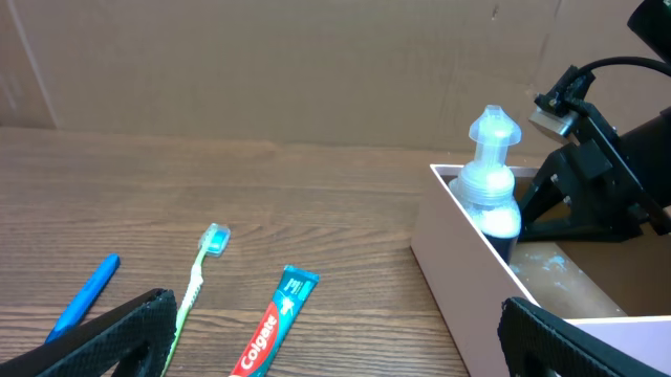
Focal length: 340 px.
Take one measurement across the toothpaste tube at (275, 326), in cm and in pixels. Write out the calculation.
True span ≈ 2.2 cm
Edge pixels: (262, 319), (287, 332)
Span in pixels = √((287 − 262)² + (332 − 319)²) = 28 px
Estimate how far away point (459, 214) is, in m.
0.273
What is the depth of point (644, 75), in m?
0.577
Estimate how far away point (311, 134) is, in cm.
60.9
